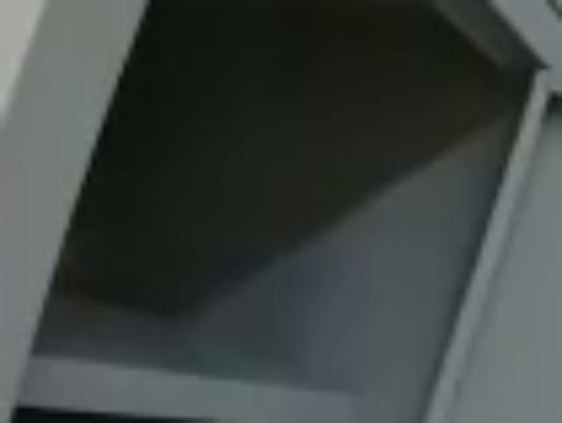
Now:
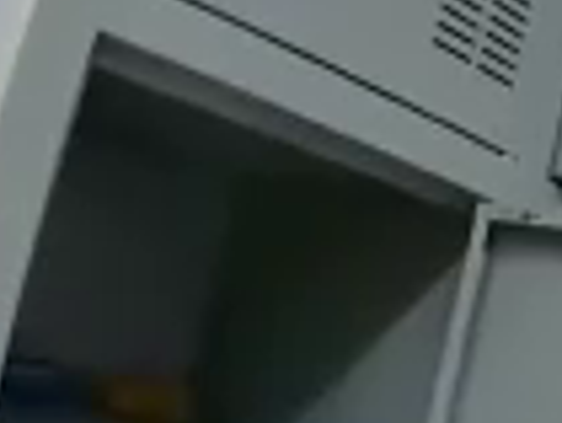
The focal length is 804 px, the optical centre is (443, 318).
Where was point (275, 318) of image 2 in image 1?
[205, 164]
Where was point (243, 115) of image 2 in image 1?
out of view
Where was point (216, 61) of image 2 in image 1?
out of view
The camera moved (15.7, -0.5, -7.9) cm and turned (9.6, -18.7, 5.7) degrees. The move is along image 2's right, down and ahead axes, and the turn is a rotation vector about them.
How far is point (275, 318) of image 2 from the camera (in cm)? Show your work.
In image 1: (205, 164)
Lens distortion: too large to triangulate
Depth by eye: about 67.4 cm
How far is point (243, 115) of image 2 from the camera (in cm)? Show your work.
In image 1: out of view, so can't triangulate
Depth by eye: about 39.8 cm
